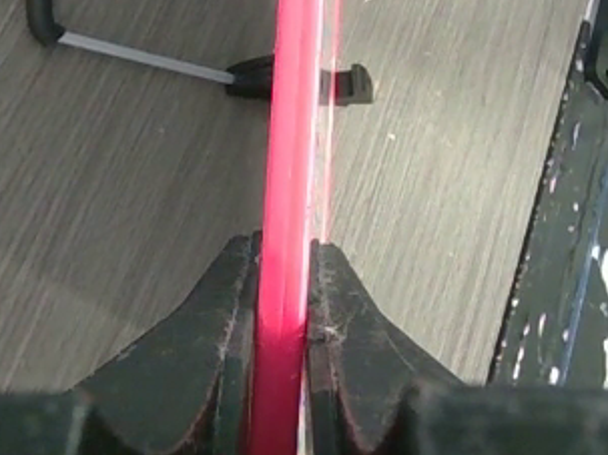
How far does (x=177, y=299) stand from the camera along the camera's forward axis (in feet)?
1.24

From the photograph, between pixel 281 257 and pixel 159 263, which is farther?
pixel 159 263

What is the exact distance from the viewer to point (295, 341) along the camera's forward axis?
10.9 cm

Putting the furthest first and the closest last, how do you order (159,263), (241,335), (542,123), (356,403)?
(542,123) > (159,263) > (241,335) > (356,403)

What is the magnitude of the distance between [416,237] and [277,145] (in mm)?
373

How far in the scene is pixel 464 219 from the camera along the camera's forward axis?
50.8cm

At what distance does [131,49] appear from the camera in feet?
1.20

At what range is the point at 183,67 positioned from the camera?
382mm

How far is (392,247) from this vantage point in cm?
46.7

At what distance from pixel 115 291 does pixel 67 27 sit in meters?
0.11

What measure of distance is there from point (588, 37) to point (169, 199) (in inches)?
14.89

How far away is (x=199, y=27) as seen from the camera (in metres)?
0.39

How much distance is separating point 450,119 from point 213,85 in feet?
0.56

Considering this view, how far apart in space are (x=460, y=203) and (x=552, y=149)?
107 millimetres

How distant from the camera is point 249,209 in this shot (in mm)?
404

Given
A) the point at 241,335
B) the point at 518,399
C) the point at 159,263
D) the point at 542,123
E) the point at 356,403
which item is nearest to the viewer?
the point at 518,399

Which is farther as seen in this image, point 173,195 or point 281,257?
point 173,195

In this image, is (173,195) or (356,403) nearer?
(356,403)

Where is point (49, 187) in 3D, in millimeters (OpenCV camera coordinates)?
(-101, -16, 340)

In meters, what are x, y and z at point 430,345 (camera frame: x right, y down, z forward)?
(0.069, 0.064, 0.481)

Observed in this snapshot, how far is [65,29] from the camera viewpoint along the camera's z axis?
342 millimetres

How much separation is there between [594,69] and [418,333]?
0.843ft

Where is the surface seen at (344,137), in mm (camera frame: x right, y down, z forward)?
(21, -47, 448)
